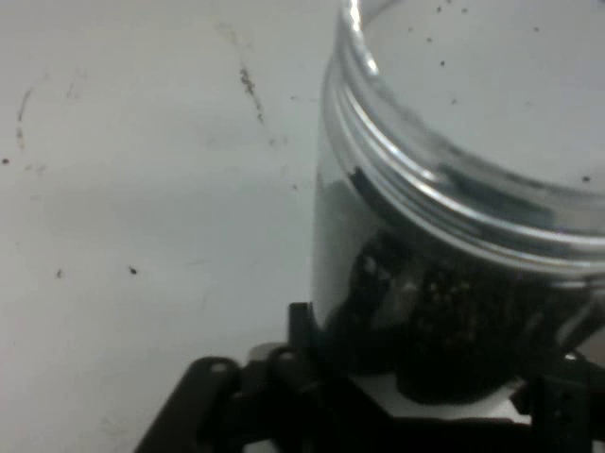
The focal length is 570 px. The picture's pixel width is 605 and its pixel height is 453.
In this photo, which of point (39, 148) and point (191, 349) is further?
point (39, 148)

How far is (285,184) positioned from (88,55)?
137 mm

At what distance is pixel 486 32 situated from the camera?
13.08 inches

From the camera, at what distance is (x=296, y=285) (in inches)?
9.94

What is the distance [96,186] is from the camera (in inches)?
10.83

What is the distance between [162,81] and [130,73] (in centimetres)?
1.8

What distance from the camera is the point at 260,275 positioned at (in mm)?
254

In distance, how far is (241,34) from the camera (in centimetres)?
32.7

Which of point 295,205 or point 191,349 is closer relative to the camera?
point 191,349

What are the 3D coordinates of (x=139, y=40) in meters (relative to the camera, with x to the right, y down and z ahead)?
(-0.091, -0.104, 0.322)

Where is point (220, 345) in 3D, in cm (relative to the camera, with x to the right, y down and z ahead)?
(-3.4, 5.0, 23.8)

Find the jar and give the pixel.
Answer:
(454,282)

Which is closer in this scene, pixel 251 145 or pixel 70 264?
pixel 70 264

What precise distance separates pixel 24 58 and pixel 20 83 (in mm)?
18

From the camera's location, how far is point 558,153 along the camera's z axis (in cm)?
29.2

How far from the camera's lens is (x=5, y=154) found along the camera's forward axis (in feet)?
0.927

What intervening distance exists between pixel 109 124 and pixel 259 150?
7.8cm

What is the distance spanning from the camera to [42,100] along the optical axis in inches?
11.80
